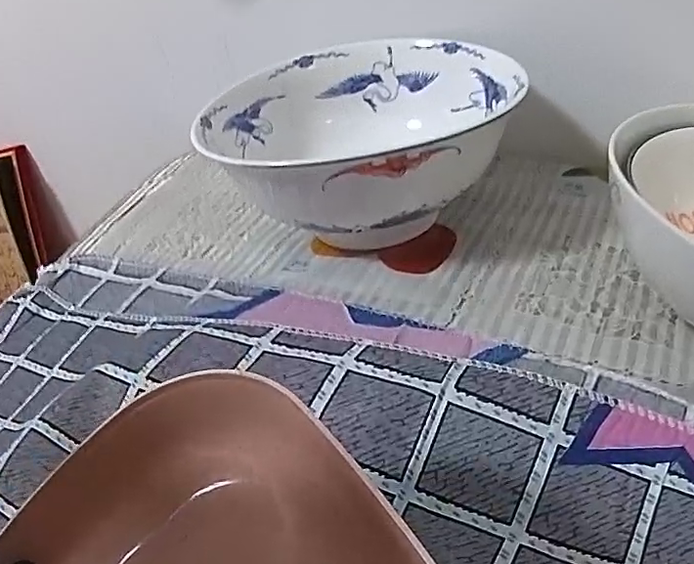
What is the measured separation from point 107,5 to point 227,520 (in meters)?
0.500

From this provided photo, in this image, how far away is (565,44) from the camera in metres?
0.346

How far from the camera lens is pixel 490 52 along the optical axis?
345 millimetres

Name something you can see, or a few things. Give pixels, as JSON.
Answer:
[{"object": "blue-and-white bowl", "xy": [365, 147]}]

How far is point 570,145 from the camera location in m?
0.381

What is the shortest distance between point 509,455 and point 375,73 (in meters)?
0.283

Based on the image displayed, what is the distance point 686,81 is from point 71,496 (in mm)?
376

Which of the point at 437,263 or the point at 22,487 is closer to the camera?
the point at 22,487

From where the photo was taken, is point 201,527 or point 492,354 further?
point 492,354

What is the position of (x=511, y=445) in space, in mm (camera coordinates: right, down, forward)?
(59, 57, 203)

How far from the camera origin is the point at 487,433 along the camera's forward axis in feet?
0.679

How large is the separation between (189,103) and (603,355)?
0.414 meters

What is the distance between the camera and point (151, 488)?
0.162m

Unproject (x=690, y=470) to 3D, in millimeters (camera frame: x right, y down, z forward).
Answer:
(123, 63, 183)

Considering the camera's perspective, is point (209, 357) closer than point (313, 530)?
No

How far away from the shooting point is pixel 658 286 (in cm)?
23.2

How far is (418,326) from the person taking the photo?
0.855ft

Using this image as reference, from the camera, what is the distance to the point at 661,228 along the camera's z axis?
0.679 ft
